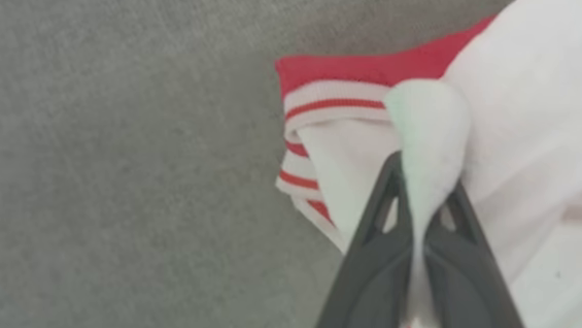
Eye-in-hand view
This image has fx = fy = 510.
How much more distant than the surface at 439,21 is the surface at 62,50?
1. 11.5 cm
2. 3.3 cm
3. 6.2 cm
2. 3.3 cm
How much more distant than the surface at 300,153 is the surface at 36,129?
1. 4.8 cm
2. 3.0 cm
2. 3.0 cm
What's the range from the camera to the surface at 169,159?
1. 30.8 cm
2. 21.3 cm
2. 21.3 cm
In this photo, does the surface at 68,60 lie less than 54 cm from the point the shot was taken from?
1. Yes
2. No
1. Yes
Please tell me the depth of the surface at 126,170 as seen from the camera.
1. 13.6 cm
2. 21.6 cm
2. 21.6 cm
